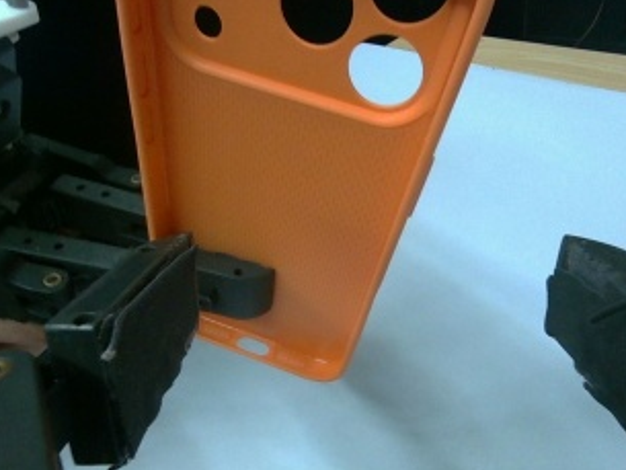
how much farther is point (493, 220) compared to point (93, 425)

8.8 inches

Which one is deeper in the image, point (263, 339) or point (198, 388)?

point (198, 388)

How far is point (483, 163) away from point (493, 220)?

2.5 inches

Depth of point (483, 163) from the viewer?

13.1 inches

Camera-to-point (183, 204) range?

5.7 inches

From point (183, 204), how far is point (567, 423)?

7.2 inches

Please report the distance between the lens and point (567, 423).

7.5 inches

